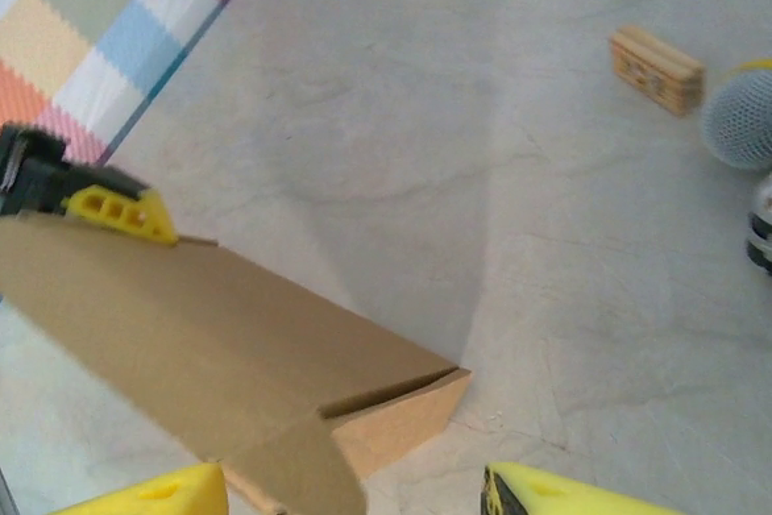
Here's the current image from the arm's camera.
Compared with the spot now at the image centre, does the small wooden block at (654, 66) slip out of the picture later or earlier when the camera turns left? -> earlier
Is the right half of the image free of the small wooden block at (654, 66)? -> no
